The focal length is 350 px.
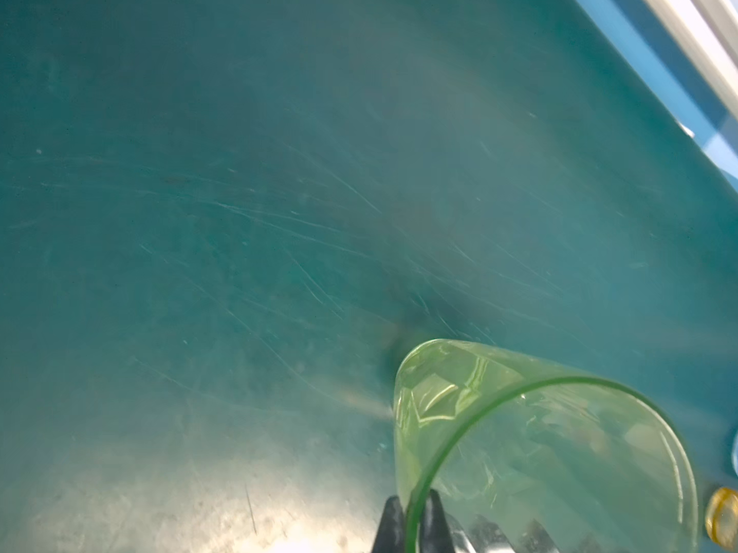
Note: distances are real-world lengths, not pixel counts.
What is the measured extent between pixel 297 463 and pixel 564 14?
1.189ft

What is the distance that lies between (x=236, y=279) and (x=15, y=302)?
0.091 metres

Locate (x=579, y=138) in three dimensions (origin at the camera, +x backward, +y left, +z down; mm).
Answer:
(-274, -175, -106)

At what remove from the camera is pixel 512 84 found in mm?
255

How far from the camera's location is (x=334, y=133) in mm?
217

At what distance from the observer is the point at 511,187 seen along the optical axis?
25.4cm

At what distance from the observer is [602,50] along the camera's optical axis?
0.919ft

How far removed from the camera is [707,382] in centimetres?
32.9

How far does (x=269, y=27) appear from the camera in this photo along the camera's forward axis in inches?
8.18

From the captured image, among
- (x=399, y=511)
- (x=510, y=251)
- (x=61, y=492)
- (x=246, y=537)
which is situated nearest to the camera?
(x=399, y=511)

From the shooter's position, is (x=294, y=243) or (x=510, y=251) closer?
(x=294, y=243)

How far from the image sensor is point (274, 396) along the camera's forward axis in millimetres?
206

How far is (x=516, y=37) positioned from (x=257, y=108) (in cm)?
19.4

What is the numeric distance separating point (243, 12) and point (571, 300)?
0.288 meters

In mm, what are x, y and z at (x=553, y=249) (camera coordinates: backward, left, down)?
(-266, -150, -20)

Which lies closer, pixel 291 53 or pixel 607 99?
pixel 291 53

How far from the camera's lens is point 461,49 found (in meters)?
0.242
